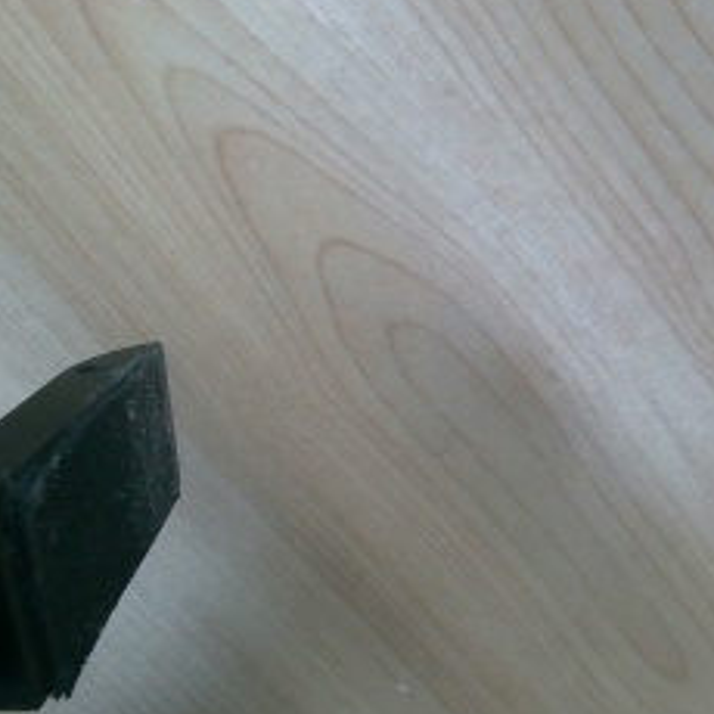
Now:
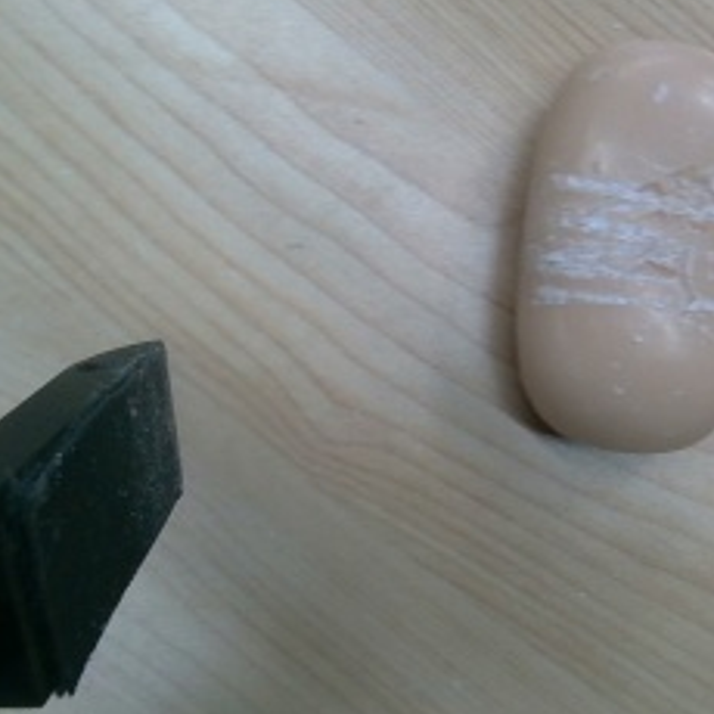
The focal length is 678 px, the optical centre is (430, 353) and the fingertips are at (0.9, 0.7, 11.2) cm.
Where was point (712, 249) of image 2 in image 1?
out of view
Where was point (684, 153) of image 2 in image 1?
out of view
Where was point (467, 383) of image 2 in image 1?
out of view
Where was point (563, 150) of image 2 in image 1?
out of view
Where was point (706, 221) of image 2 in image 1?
out of view
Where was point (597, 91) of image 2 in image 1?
out of view
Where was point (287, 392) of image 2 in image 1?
[691, 266]
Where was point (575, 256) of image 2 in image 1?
out of view
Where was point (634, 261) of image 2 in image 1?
out of view
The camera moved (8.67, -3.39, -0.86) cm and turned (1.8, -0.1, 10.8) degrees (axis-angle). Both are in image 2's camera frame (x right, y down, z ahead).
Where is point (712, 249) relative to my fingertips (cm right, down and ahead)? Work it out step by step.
Match in image 1: out of view, so can't triangulate
Estimated depth ≈ 14.1 cm
Right of the camera = (x - centre x) · depth / focal length = (712 - 430) · 14.1 / 678 = 5.9 cm
Down from the camera = (y - centre y) · depth / focal length = (249 - 353) · 14.1 / 678 = -2.2 cm
Offset = (right, down, depth) - fingertips = (5.9, -2.2, 14.1) - (0.9, 0.7, 11.2) = (5.0, -2.9, 2.9) cm
Between the fingers? no
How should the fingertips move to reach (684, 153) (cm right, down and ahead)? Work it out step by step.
Match in image 1: out of view, so can't triangulate
Estimated depth ≈ 14.0 cm
Right of the camera = (x - centre x) · depth / focal length = (684 - 430) · 14.0 / 678 = 5.2 cm
Down from the camera = (y - centre y) · depth / focal length = (153 - 353) · 14.0 / 678 = -4.1 cm
Offset = (right, down, depth) - fingertips = (5.2, -4.1, 14.0) - (0.9, 0.7, 11.2) = (4.3, -4.8, 2.8) cm
Between the fingers? no
